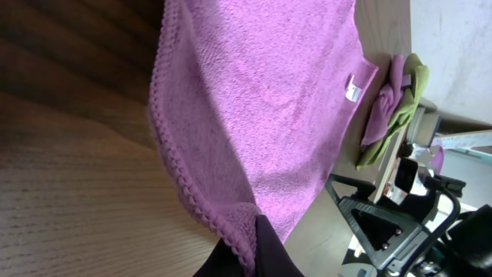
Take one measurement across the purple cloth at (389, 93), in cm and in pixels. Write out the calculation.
Actual size ≈ 18.2 cm
Endpoints: (368, 145), (404, 61)
Size in the image = √((404 − 368)² + (145 − 61)²) = 91 px
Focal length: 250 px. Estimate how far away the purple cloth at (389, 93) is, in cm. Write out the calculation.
Distance = focal length × actual size / size in the image = 250 × 18.2 / 91 = 50.0 cm
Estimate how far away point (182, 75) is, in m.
0.117
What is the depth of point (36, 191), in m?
0.097
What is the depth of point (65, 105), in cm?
9.5
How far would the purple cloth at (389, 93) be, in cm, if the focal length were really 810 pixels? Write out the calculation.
Distance = focal length × actual size / size in the image = 810 × 18.2 / 91 = 162.0 cm
